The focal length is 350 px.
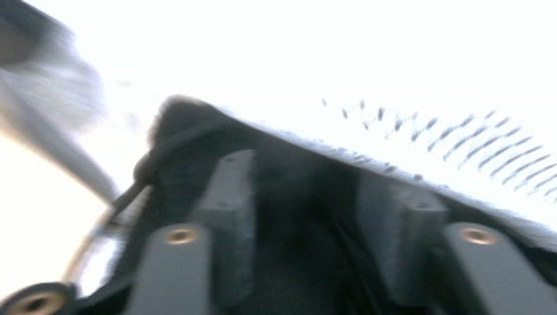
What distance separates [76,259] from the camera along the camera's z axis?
18.3 cm

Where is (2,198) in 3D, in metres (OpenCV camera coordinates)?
(-0.164, 0.024, 0.203)

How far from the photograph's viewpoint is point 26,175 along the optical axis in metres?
0.211

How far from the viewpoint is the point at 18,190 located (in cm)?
20.6

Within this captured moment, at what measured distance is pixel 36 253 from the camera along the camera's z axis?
0.604ft

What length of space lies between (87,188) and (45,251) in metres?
0.040

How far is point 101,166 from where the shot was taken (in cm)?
21.0

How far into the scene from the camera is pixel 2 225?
19.3 centimetres

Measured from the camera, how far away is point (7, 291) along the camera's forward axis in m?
0.173

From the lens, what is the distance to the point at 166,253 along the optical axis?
0.064 meters

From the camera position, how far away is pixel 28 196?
20.3 cm

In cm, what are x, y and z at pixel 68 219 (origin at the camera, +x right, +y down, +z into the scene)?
(-11.9, 3.5, 19.5)

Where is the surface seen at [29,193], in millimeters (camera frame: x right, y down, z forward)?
(-149, 22, 204)
